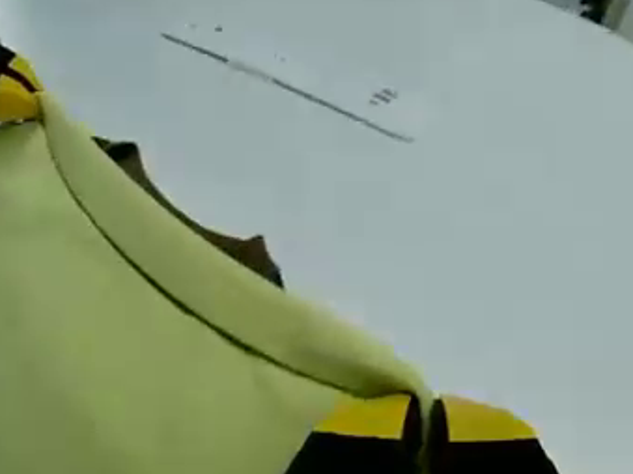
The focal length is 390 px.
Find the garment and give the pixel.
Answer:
[77,331]

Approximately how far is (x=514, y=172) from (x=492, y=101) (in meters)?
0.089

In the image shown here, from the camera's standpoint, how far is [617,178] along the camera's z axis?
0.215 meters

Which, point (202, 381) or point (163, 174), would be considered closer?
point (202, 381)

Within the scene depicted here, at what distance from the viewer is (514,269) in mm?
167

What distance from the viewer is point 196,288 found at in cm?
14.5

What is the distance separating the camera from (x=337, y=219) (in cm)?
18.8

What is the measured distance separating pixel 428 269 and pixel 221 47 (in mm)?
272

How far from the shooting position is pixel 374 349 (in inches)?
4.73

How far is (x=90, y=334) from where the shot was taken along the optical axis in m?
0.138

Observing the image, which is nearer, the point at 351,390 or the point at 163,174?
the point at 351,390

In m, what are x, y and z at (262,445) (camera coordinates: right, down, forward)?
(-0.021, 0.065, 0.114)

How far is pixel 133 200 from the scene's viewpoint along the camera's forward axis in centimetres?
16.5

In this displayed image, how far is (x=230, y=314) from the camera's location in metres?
0.139

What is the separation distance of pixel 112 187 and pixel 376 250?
130 millimetres

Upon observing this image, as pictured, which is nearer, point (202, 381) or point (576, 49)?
point (202, 381)

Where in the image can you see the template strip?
(299,92)

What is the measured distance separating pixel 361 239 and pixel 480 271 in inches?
2.23

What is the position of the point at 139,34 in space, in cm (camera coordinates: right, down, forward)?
(-20.1, -20.3, 35.1)
